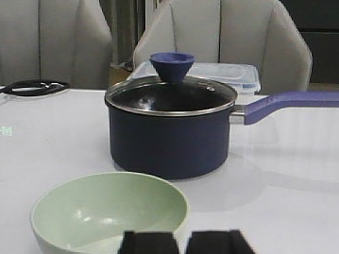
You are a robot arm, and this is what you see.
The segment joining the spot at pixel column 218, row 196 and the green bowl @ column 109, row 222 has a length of 5 inches.
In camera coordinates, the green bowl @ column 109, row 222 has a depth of 19 inches.
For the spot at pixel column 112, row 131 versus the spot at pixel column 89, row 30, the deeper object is the spot at pixel column 89, row 30.
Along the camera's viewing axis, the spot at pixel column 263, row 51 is 53 inches out.
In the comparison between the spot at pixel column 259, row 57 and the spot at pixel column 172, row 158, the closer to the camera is the spot at pixel column 172, row 158.
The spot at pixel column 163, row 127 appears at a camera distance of 21 inches.
